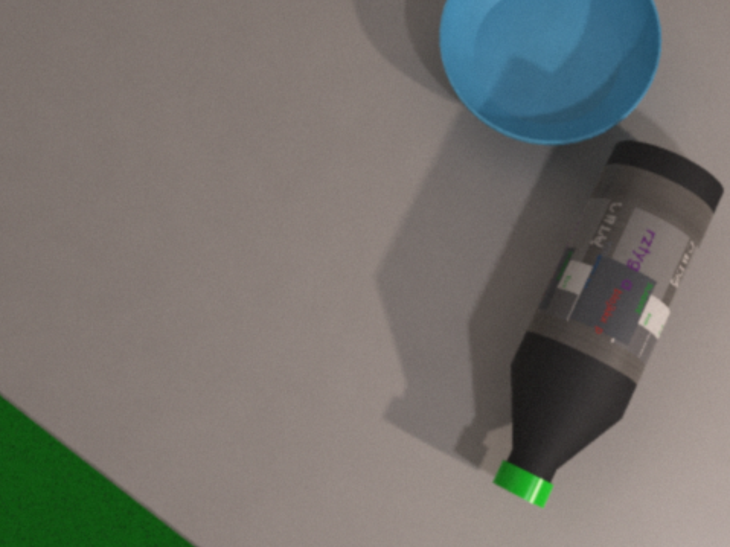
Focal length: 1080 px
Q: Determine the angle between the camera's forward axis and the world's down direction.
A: 10°.
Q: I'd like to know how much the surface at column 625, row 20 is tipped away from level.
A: 41°.
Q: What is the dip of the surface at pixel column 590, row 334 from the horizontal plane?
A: 5°.
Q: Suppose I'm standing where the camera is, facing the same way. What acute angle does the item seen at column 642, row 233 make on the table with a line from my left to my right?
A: 63°.
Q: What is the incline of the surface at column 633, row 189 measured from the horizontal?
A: 26°.
